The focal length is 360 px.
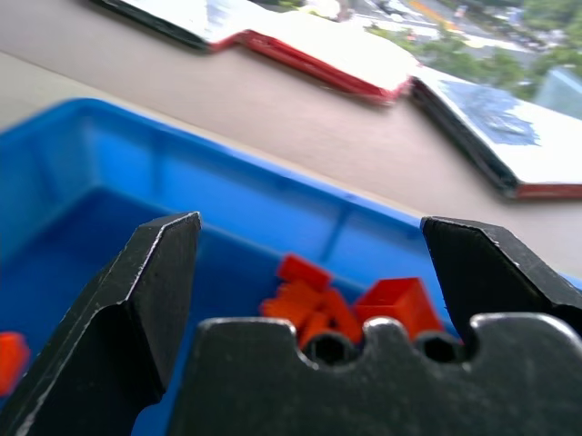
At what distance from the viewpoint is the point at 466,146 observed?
421 mm

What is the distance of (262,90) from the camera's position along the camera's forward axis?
0.410m

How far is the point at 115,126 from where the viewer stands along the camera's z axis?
0.686 ft

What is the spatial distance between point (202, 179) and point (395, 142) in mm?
266

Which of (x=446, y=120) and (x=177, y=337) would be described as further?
(x=446, y=120)

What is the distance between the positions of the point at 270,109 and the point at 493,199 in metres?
0.250

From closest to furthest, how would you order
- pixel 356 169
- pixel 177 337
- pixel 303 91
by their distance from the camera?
pixel 177 337 < pixel 356 169 < pixel 303 91

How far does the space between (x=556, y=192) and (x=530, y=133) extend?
0.338ft

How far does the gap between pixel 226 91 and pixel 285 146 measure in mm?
103

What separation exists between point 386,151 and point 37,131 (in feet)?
1.023

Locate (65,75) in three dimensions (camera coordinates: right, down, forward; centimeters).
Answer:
(-20.6, -13.2, 33.1)

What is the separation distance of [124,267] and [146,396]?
25 millimetres

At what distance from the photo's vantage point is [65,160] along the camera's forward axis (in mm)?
212

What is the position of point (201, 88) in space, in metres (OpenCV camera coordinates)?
(-0.089, -0.136, 0.376)

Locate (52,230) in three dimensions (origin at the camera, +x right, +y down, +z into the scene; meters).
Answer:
(-0.138, 0.008, 0.210)

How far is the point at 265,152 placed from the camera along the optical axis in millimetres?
327

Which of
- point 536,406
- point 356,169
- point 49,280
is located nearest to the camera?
point 536,406

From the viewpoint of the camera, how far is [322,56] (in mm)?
455

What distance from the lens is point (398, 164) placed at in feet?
1.222

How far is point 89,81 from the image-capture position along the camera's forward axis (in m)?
0.333

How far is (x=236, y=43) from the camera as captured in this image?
0.481 metres

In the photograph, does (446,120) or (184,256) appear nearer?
(184,256)

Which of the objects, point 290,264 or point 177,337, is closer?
point 177,337
